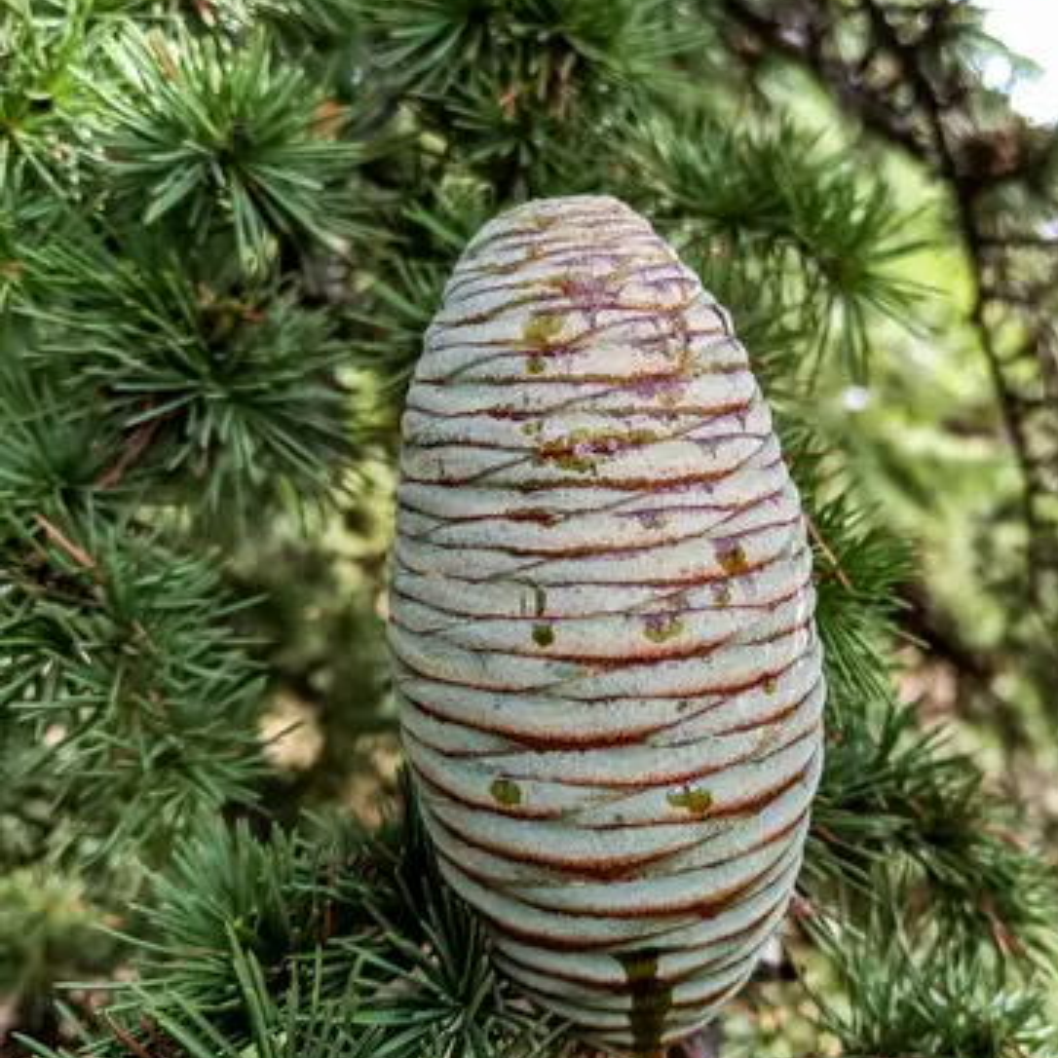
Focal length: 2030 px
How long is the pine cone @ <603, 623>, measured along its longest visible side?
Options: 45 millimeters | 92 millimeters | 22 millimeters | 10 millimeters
92 millimeters
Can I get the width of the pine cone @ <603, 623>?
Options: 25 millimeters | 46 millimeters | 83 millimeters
46 millimeters
